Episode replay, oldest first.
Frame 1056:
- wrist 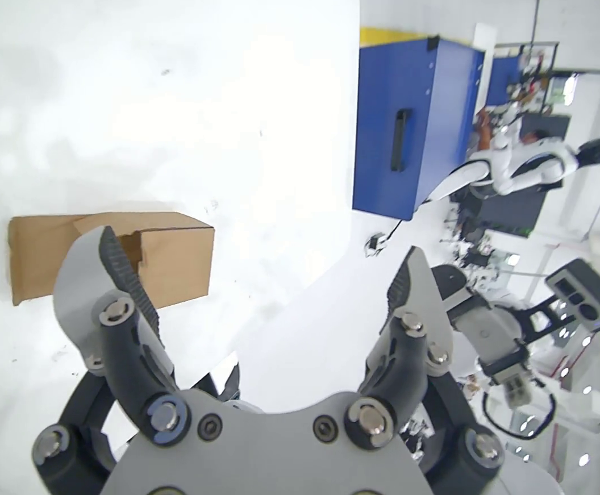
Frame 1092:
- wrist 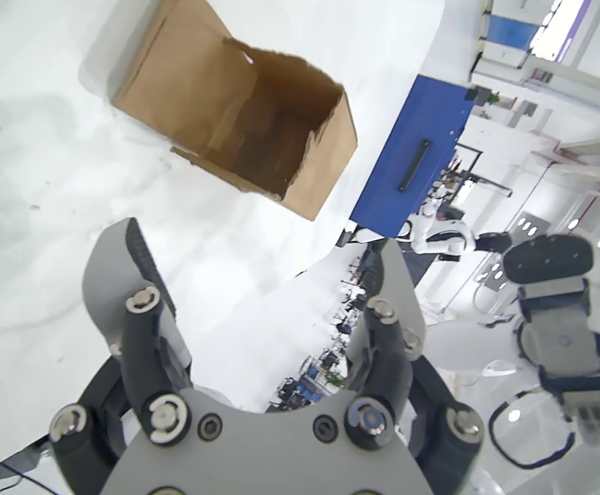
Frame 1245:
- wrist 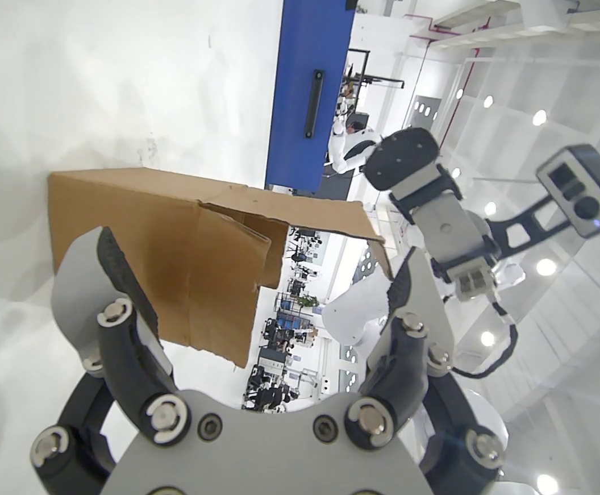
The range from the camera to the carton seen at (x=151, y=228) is 12cm.
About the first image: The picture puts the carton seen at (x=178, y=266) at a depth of 26cm.
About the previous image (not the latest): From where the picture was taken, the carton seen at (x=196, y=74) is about 16cm away.
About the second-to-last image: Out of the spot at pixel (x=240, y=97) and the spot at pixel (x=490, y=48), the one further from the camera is the spot at pixel (x=490, y=48).
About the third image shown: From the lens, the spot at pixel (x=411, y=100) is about 682cm away.
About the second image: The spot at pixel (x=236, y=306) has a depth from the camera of 41cm.
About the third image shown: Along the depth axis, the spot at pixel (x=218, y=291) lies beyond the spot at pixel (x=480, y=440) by 6cm.
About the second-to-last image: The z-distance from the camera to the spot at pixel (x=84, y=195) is 14cm.
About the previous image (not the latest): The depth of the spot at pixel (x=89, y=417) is 7cm.
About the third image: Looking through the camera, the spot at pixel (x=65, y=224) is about 12cm away.
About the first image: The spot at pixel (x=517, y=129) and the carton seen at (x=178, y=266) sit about 248cm from each other.
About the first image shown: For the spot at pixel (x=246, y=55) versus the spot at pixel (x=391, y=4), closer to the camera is the spot at pixel (x=246, y=55).
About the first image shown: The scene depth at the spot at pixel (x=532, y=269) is 610cm.
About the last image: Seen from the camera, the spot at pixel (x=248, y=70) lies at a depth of 36cm.
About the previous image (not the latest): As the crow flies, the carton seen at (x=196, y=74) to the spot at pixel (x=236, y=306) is 32cm.
